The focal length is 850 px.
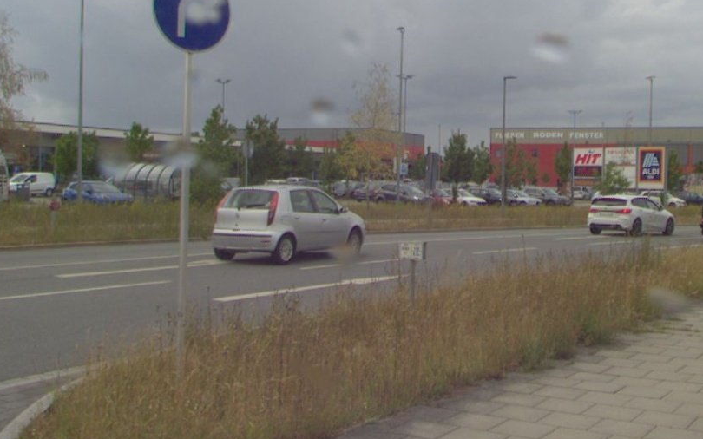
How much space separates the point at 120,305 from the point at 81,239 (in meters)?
10.5

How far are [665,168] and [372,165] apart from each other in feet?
87.5

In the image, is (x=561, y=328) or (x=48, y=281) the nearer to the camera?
(x=561, y=328)

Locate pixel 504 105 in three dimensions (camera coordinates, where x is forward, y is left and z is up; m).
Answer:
(44.12, -8.07, 5.77)

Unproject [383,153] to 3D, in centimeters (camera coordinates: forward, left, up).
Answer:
(3999, -153, 297)

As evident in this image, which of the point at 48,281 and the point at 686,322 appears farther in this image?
the point at 48,281

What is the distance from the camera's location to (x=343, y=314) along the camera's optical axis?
366 inches

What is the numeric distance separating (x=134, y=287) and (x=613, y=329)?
6999 millimetres

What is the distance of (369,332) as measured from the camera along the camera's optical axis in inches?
357

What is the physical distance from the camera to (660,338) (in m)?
8.65

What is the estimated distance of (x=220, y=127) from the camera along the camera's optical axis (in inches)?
2327

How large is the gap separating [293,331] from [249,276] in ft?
19.7

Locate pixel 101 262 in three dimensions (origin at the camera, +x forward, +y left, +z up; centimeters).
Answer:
(1630, 465, -75)

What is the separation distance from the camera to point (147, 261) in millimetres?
16602

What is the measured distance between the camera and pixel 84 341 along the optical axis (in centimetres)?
871

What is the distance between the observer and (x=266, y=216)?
15.9 metres

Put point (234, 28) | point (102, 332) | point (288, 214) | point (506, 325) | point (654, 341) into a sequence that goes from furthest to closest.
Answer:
point (288, 214) > point (102, 332) > point (654, 341) > point (506, 325) > point (234, 28)

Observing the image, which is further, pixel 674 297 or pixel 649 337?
pixel 674 297

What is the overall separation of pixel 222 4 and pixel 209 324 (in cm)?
297

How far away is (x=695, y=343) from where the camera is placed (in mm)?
8414

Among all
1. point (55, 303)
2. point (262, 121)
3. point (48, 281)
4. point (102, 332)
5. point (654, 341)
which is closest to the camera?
point (654, 341)

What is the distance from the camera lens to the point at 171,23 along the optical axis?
6.05m

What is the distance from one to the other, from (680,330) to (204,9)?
6.12 metres
